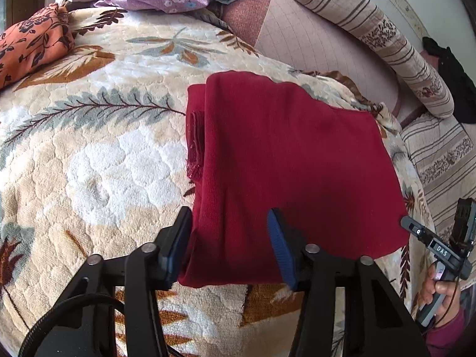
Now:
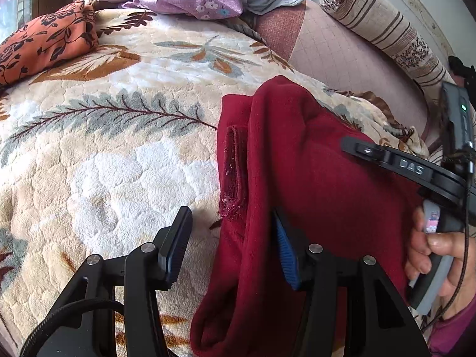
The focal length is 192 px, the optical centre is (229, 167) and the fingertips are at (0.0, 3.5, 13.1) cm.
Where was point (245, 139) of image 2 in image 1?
[203, 121]
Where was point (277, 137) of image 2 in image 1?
[231, 119]
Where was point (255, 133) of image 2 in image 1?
[212, 117]
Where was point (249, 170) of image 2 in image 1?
[208, 146]
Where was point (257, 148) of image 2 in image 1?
[214, 129]
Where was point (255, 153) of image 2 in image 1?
[212, 132]
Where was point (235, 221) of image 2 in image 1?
[196, 180]
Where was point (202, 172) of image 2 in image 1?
[174, 151]
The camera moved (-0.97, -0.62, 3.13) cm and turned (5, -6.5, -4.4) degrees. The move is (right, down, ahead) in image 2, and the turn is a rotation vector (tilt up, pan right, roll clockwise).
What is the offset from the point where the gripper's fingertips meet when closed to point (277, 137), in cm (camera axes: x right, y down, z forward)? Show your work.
Match in image 1: (231, 119)
Lens distortion: small
Corrected for the turn = (231, 119) rotated by (-5, 6.5, 4.4) degrees = (256, 137)
Parallax in x = 256 - 277 = -21 px
Pixels from centre = 256 - 229 = 27 px
Depth = (focal length * move right - pixels from centre * move ahead) / parallax = (192 * (-0.97) - 27 * 3.13) / (-21) = (-186.24 - 84.51) / (-21) = -270.75 / (-21) = 12.9 cm
Right of the camera = (x - centre x) * depth / focal length = (277 - 229) * 12.9 / 192 = 3.2 cm
Down from the camera = (y - centre y) * depth / focal length = (137 - 167) * 12.9 / 192 = -2.0 cm
Offset = (right, down, depth) - fingertips = (3.2, -2.0, 12.9) - (0.0, 3.5, 13.1) = (3.2, -5.5, -0.2) cm
If I closed now, would that point be between the fingertips? no
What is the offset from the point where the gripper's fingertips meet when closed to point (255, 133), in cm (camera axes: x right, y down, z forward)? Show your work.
Match in image 1: (212, 117)
Lens distortion: small
Corrected for the turn = (212, 117) rotated by (-5, 6.5, 4.4) degrees = (237, 134)
Parallax in x = 237 - 255 = -18 px
Pixels from centre = 237 - 229 = 8 px
Depth = (focal length * move right - pixels from centre * move ahead) / parallax = (192 * (-0.97) - 8 * 3.13) / (-18) = (-186.24 - 25.04) / (-18) = -211.28 / (-18) = 11.7 cm
Right of the camera = (x - centre x) * depth / focal length = (255 - 229) * 11.7 / 192 = 1.6 cm
Down from the camera = (y - centre y) * depth / focal length = (133 - 167) * 11.7 / 192 = -2.1 cm
Offset = (right, down, depth) - fingertips = (1.6, -2.1, 11.7) - (0.0, 3.5, 13.1) = (1.6, -5.6, -1.4) cm
If I closed now, would that point be between the fingertips? no
